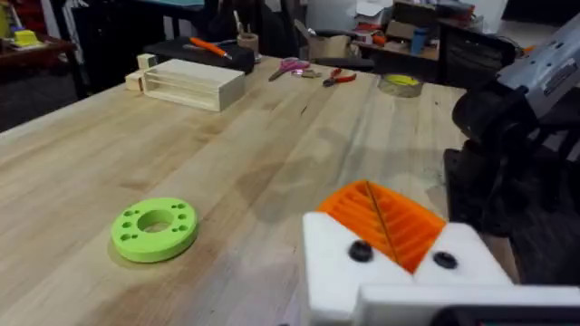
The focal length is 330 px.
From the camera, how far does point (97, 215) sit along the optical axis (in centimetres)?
39.4

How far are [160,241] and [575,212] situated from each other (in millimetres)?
2073

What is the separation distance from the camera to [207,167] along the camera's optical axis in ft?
1.620

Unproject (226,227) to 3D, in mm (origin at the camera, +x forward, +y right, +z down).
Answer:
(392, -73, 73)

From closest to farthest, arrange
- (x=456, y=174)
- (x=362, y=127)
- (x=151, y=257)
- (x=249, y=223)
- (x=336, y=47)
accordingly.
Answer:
(x=151, y=257) → (x=249, y=223) → (x=456, y=174) → (x=362, y=127) → (x=336, y=47)

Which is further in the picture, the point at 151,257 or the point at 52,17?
the point at 52,17

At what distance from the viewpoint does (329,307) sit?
92 mm

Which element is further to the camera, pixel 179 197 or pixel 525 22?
pixel 525 22

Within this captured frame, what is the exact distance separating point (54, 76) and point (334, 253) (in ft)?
11.960

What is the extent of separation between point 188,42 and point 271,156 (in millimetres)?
502

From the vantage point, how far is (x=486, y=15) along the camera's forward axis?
227.6 centimetres

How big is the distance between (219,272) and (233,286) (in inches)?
0.91

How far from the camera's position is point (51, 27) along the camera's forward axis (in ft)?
9.496

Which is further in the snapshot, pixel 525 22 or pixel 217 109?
pixel 525 22

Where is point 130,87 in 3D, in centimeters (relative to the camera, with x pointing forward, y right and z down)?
(72.8, -34.7, -17.5)

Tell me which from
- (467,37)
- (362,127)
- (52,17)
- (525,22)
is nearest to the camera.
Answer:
(362,127)

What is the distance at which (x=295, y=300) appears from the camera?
0.317 m

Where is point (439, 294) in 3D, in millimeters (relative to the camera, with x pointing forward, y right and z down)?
(84, 39, 33)

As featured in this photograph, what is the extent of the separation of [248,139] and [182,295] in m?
0.316

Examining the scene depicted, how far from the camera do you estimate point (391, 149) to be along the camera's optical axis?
1.892ft

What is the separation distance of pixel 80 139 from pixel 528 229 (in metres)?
1.795

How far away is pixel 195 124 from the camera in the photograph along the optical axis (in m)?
0.610

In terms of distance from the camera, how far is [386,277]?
0.342 ft
